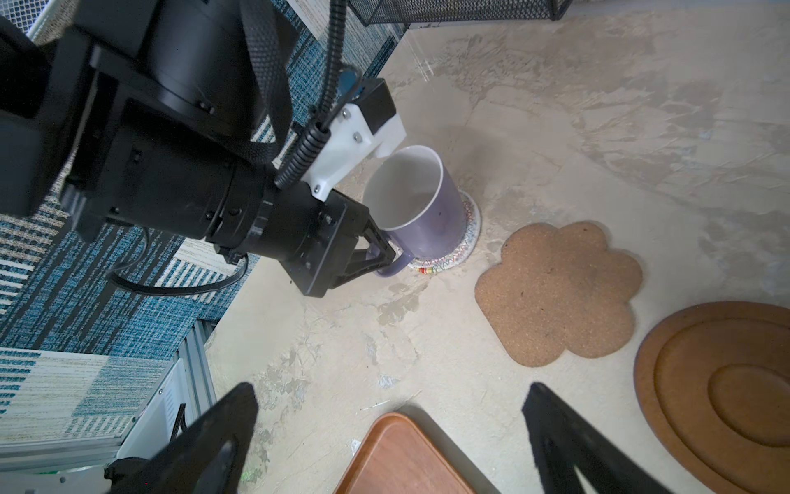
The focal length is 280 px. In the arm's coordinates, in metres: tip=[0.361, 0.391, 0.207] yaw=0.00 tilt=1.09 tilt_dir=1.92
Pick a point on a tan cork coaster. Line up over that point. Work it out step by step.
Tan cork coaster: pixel (556, 291)
Spot straight below the gripper: (510, 406)
Error right in the picture ≈ 0.057 m
Error up in the picture ≈ 0.080 m
Picture right, in the arm's axes = (cos(yaw), sin(yaw)) = (cos(0.00), sin(0.00)) = (1.000, 0.000)
Picture up, in the arm's axes = (-sin(yaw), cos(yaw)) = (0.000, 1.000)
Move = error right × picture right + error up × picture up = 0.057 × (1.000, 0.000) + 0.080 × (0.000, 1.000) = (0.057, 0.080) m
Goal = tip + move = (0.361, 0.391) + (0.057, 0.080) = (0.418, 0.471) m
Length of the move = √(0.057² + 0.080²) = 0.098 m
Lined up before moving (within 0.02 m)? 0.098 ≥ 0.02, so no
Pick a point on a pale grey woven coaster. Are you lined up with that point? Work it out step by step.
Pale grey woven coaster: pixel (468, 239)
Spot straight below the gripper: (510, 406)
Error right in the picture ≈ -0.010 m
Error up in the picture ≈ 0.148 m
Picture right, in the arm's axes = (cos(yaw), sin(yaw)) = (cos(0.00), sin(0.00)) = (1.000, 0.000)
Picture up, in the arm's axes = (-sin(yaw), cos(yaw)) = (0.000, 1.000)
Move = error right × picture right + error up × picture up = -0.010 × (1.000, 0.000) + 0.148 × (0.000, 1.000) = (-0.010, 0.148) m
Goal = tip + move = (0.361, 0.391) + (-0.010, 0.148) = (0.351, 0.539) m
Length of the move = √((-0.010)² + 0.148²) = 0.148 m
Lined up (within 0.02 m)? 0.148 ≥ 0.02, so no
